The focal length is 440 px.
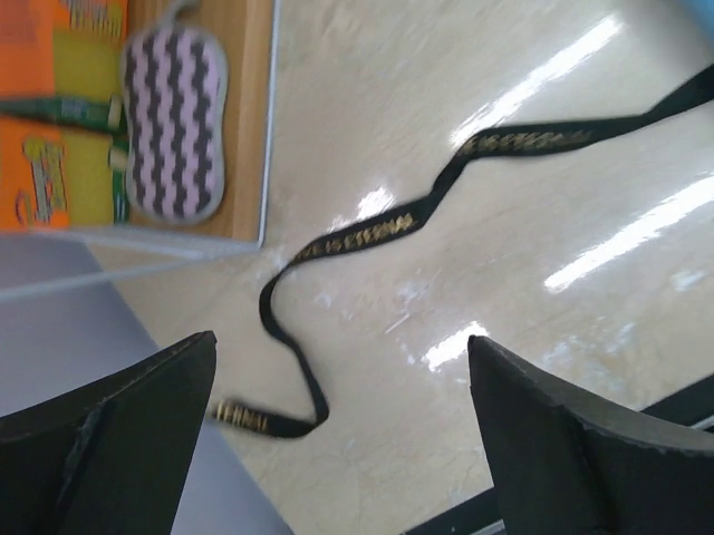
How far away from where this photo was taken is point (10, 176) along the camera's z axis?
10.97 inches

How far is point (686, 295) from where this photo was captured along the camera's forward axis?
1.025ft

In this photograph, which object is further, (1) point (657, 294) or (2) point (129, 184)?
(2) point (129, 184)

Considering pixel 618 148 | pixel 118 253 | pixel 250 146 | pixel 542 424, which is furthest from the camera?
pixel 118 253

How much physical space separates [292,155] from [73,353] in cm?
24.9

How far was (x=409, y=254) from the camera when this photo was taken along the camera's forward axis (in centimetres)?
35.0

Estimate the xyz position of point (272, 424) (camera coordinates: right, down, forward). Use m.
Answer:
(-0.084, 0.140, 0.396)

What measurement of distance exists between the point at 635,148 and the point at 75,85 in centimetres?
40.6

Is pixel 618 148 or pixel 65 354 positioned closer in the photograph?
pixel 618 148

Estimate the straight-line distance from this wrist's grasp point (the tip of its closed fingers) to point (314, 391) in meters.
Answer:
0.25

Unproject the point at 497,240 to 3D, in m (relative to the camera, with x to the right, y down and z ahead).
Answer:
(0.102, -0.024, 0.334)

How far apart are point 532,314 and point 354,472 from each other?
210mm

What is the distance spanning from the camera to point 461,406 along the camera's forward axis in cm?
36.0

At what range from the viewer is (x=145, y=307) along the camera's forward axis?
16.16 inches

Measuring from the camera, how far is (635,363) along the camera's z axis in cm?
32.6

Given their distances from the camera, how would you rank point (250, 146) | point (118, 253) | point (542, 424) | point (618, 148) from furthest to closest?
1. point (118, 253)
2. point (250, 146)
3. point (618, 148)
4. point (542, 424)

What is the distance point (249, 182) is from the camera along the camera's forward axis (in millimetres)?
356

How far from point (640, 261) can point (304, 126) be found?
27.7 cm

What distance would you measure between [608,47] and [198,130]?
307 millimetres

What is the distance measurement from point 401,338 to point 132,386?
0.28m

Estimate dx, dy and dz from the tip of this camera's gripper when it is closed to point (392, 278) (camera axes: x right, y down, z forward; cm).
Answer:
(3.1, -1.9, 20.8)

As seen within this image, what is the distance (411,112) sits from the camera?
33.4 cm

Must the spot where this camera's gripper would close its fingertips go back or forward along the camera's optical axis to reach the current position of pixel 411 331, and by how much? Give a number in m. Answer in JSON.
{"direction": "forward", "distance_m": 0.211}

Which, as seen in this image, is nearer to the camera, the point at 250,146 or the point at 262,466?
the point at 250,146

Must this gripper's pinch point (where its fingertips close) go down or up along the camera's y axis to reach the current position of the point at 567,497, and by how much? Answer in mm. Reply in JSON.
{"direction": "down", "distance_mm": 17}

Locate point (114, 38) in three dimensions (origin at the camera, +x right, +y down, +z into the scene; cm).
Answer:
(-19.6, -18.3, 33.8)

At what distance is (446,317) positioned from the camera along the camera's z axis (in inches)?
13.82
